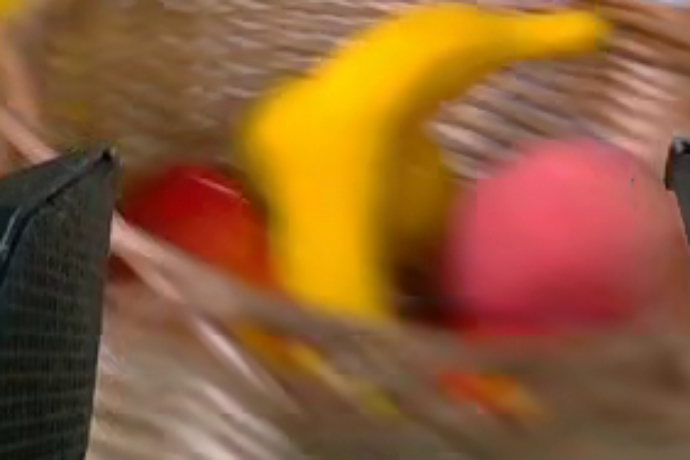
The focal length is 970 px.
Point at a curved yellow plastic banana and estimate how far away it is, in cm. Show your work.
Pixel: (324, 150)
Edge pixels: (277, 271), (478, 9)
Span in pixels = √((478 − 277)² + (271 − 9)²) = 330 px
True span ≈ 8.8 cm
Distance = focal length × true span ÷ span in pixels = 970 × 8.8 ÷ 330 = 25.9 cm
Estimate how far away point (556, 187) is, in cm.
25.3
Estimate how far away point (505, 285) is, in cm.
24.7
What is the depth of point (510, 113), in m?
0.295
